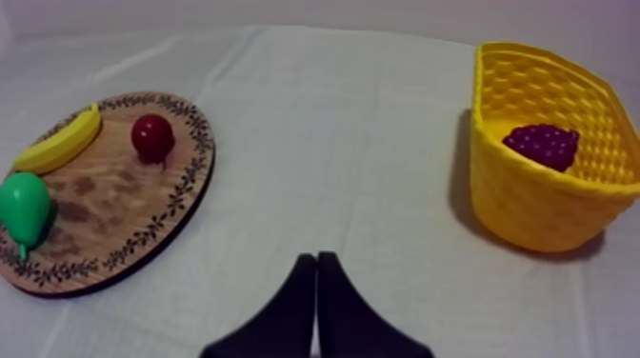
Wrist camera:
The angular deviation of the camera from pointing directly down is 43 deg.
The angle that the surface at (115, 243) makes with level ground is 7 deg.
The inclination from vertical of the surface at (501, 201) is 10 deg.
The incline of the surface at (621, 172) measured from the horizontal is 76 deg.
